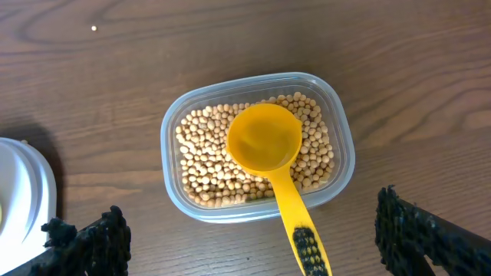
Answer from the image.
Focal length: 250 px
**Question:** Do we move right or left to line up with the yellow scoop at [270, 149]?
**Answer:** right

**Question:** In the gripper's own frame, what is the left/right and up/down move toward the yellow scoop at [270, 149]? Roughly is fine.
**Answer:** 2 centimetres to the right; 4 centimetres down

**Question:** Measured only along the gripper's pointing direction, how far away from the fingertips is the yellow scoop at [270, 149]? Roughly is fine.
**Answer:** 14 centimetres

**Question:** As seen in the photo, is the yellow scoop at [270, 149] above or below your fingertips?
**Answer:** above

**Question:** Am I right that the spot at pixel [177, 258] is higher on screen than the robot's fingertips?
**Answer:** no

